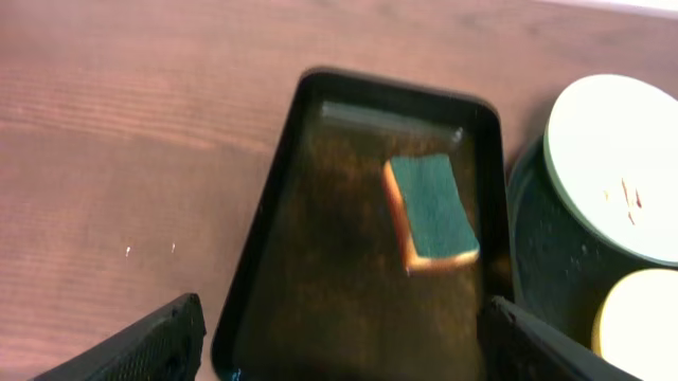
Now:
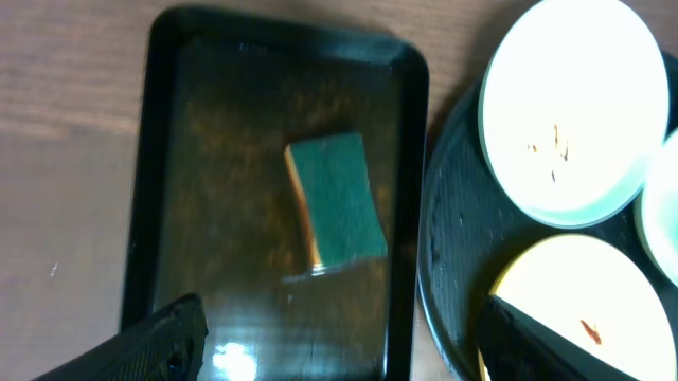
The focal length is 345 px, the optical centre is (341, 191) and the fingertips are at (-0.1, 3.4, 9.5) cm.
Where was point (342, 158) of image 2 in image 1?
[433, 171]
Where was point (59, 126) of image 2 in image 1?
[214, 142]
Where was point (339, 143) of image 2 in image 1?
[431, 160]
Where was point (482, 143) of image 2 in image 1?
[554, 177]
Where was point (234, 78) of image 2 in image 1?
[345, 124]
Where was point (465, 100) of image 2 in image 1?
[529, 150]
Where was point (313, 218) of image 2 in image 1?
[409, 215]
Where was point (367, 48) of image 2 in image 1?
[447, 110]
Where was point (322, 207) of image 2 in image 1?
[418, 206]
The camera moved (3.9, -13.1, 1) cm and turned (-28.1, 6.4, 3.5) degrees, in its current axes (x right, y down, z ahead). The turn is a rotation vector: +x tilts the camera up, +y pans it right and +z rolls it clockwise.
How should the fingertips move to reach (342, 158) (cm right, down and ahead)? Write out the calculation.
In image 1: (433, 171)
Lens distortion: small
Without the rotation = (433, 171) rotated by (28.1, -6.4, -3.5) degrees = (397, -22)
Parallax in y = -22 - 158 = -180 px
Pixels from centre = -22 - 191 = -213 px
Depth = (focal length × move down - pixels from centre × move ahead) / parallax = (345 × (-13.1) - (-213) × 1) / (-180) = (-4519.5 - (-213)) / (-180) = -4306.5 / (-180) = 23.9 cm
Right of the camera = (x - centre x) × depth / focal length = (342 - 341) × 23.9 / 345 = 0.1 cm
Down from the camera = (y - centre y) × depth / focal length = (158 - 191) × 23.9 / 345 = -2.3 cm
Offset = (right, down, depth) - fingertips = (0.1, -2.3, 23.9) - (-0.1, 3.4, 9.5) = (0.2, -5.7, 14.4) cm
Would the fingertips close on that exact spot? no
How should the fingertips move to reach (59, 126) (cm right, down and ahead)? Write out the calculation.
In image 1: (214, 142)
Lens distortion: small
Without the rotation = (214, 142) rotated by (28.1, -6.4, -3.5) degrees = (122, -58)
Parallax in y = -58 - 126 = -184 px
Pixels from centre = -58 - 191 = -249 px
Depth = (focal length × move down - pixels from centre × move ahead) / parallax = (345 × (-13.1) - (-249) × 1) / (-184) = (-4519.5 - (-249)) / (-184) = -4270.5 / (-184) = 23.2 cm
Right of the camera ≈ -19.2 cm
Down from the camera ≈ -4.4 cm
Offset = (right, down, depth) - fingertips = (-19.2, -4.4, 23.2) - (-0.1, 3.4, 9.5) = (-19.1, -7.8, 13.7) cm
Would the fingertips close on that exact spot? no
